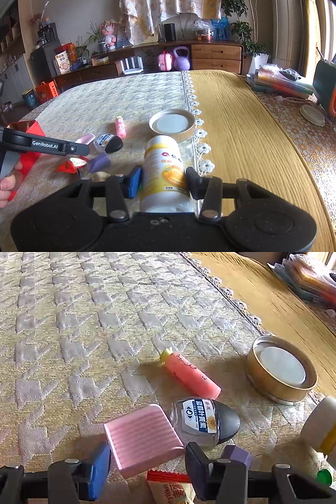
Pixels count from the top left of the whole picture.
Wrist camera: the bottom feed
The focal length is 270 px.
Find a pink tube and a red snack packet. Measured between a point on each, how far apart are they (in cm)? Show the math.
Pink tube: pixel (190, 372), depth ≈ 21.5 cm
Red snack packet: pixel (180, 500), depth ≈ 13.5 cm
Offset in the image plane ≈ 7.4 cm
Depth offset = 21.5 − 13.5 = 8.0 cm
Distance = √(offset in the image plane² + depth offset²) = √(7.4² + 8.0²) = 10.9 cm
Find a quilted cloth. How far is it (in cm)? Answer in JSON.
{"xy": [43, 317], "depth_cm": 25.6}
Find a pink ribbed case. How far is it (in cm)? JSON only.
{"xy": [141, 439], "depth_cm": 14.6}
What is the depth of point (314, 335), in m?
0.341
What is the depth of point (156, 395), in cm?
21.3
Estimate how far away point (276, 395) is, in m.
0.223
